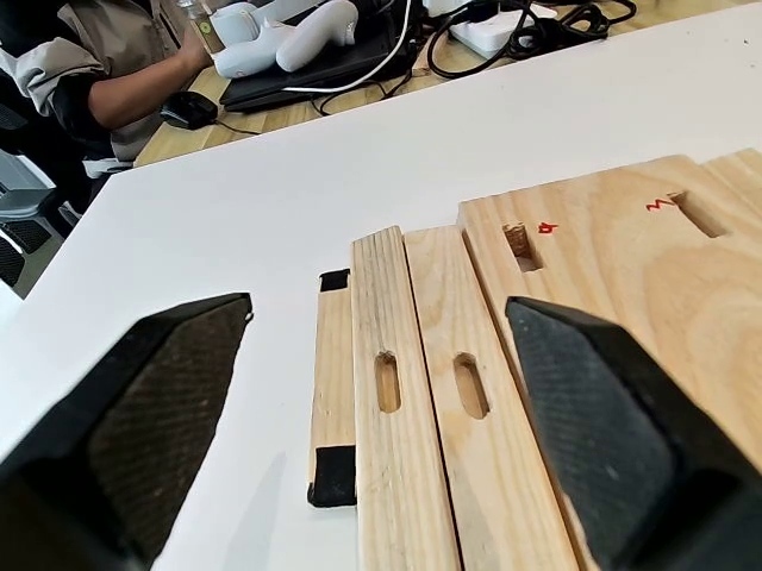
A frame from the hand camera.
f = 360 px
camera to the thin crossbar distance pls 17.4 cm.
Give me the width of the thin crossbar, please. 2.0 cm.
